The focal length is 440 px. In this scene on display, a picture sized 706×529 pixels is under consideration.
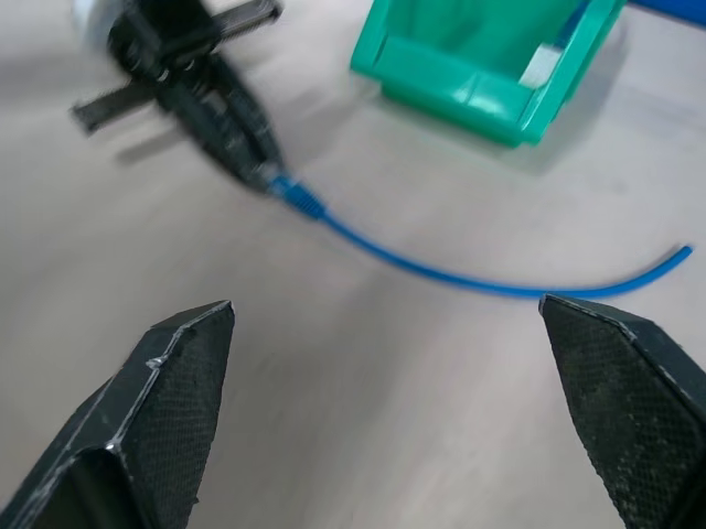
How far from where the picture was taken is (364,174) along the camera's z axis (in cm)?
22.5

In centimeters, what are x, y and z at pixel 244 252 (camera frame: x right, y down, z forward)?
(-4.5, -0.5, 19.2)

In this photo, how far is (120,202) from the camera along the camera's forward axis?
8.07 inches

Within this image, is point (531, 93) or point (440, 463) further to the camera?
point (531, 93)

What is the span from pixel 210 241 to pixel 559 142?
198mm

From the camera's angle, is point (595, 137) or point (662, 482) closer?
point (662, 482)

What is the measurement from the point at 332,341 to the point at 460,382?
51 millimetres

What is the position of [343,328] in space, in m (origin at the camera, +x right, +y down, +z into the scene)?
(-0.001, 0.026, 0.173)

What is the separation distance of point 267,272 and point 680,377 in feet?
0.49

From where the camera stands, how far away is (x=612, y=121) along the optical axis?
25.9cm

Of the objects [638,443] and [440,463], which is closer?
[638,443]

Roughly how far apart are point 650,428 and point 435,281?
0.13 metres

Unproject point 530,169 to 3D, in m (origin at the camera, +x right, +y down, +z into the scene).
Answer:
(0.098, -0.051, 0.233)

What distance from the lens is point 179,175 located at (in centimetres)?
21.6

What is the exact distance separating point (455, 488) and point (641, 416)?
0.09 metres

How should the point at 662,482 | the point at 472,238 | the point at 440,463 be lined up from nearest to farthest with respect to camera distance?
the point at 662,482 < the point at 440,463 < the point at 472,238

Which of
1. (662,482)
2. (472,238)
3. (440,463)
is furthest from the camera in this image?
(472,238)

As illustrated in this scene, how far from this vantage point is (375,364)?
0.17m

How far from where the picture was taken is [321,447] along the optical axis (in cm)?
14.4

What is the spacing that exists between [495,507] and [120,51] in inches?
10.51

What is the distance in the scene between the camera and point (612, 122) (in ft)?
0.85

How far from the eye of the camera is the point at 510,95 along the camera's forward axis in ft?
0.79

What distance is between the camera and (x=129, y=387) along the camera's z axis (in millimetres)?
64
